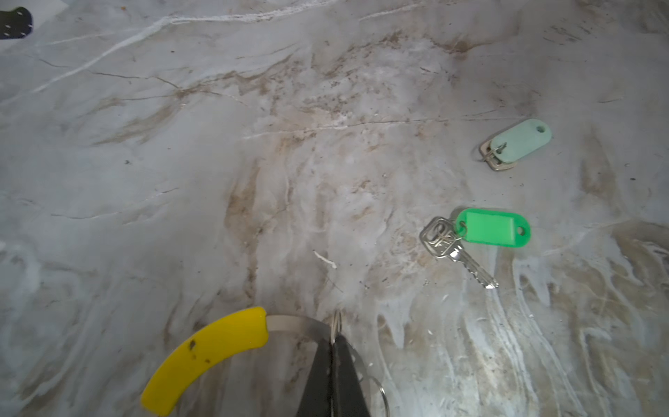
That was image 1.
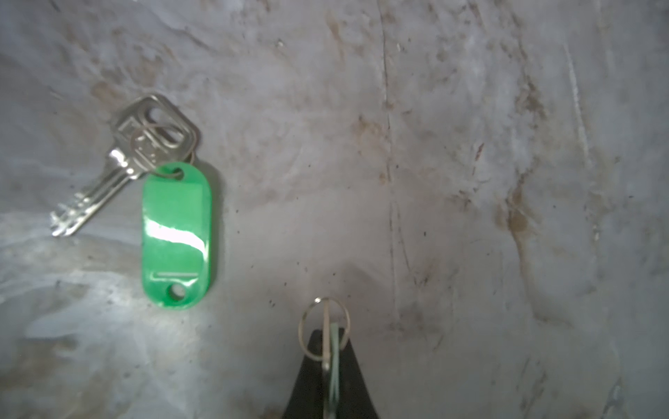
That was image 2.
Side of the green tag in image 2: left.
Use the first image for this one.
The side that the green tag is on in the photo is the right.
